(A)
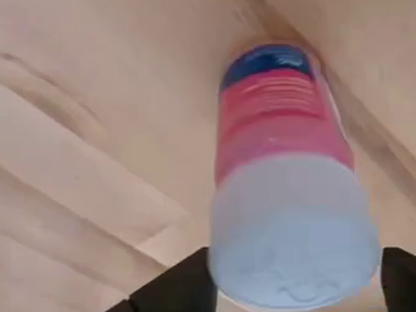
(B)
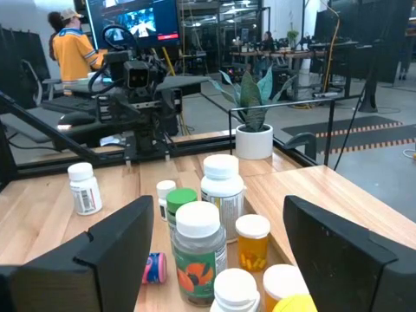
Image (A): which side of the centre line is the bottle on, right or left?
Right
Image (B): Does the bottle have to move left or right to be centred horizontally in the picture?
Right
